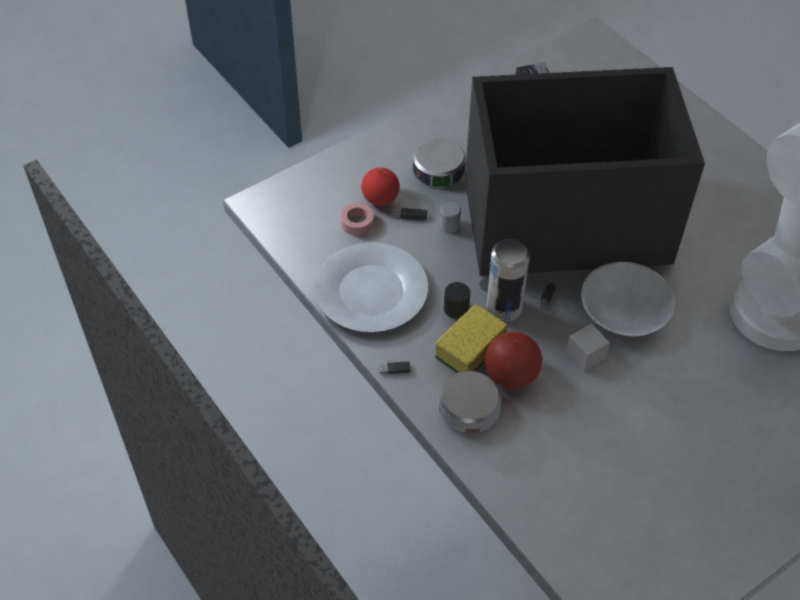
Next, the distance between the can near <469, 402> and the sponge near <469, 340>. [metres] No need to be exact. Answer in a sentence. It's about 0.1 m.
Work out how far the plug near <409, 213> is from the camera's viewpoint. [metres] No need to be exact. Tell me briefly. About 1.8 m.
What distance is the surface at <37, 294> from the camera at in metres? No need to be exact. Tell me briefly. Close to 2.8 m.
